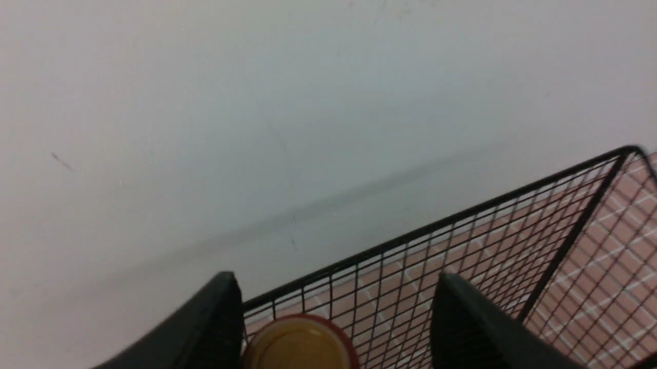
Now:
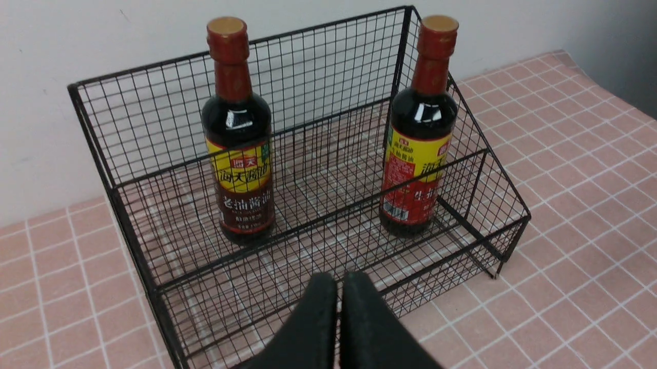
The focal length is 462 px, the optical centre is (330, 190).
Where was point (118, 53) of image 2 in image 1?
[64, 248]
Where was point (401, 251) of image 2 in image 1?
out of view
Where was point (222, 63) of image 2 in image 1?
out of view
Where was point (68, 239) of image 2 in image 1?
out of view
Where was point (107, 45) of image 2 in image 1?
[41, 240]
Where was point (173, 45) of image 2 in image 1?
[163, 222]
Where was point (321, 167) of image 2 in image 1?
out of view
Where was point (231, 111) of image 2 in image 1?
out of view
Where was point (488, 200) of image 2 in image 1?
out of view
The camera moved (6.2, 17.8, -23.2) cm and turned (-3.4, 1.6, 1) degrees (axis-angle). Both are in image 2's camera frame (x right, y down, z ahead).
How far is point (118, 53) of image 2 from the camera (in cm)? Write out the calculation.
In image 1: (64, 248)
Lens distortion: small
Corrected for the turn = (64, 248) rotated by (3.4, -1.6, -1) degrees = (49, 226)
Parallax in y = 226 - 53 = 173 px
Pixels from centre = 226 - 190 = 36 px
Depth = (focal length * move down - pixels from centre * move ahead) / parallax = (462 * 17.8 - 36 * (-23.2)) / 173 = (8223.6 - (-835.2)) / 173 = 9058.8 / 173 = 52.4 cm
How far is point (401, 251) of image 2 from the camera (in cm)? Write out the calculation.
In image 1: out of view, so can't triangulate
Estimated depth ~ 57.3 cm
